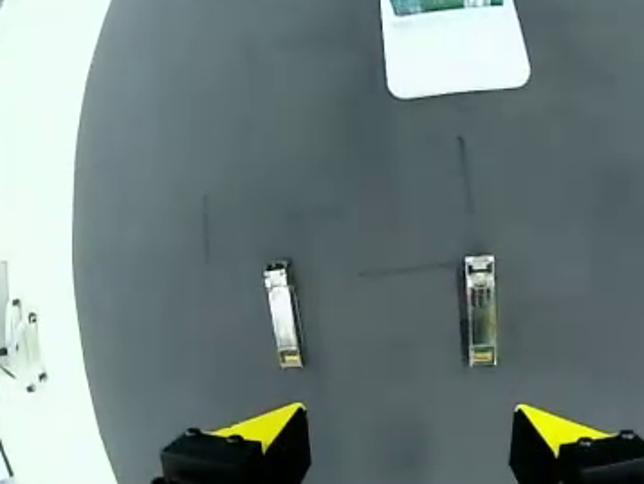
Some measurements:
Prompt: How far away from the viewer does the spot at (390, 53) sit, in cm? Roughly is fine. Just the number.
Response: 20

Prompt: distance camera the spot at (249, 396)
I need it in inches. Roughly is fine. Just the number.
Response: 9

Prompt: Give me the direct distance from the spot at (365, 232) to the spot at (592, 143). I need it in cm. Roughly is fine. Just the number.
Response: 14

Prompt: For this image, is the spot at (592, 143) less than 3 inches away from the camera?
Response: No.

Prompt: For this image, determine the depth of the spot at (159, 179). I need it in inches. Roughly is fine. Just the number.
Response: 11

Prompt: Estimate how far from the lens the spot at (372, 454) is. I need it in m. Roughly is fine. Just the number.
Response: 0.20

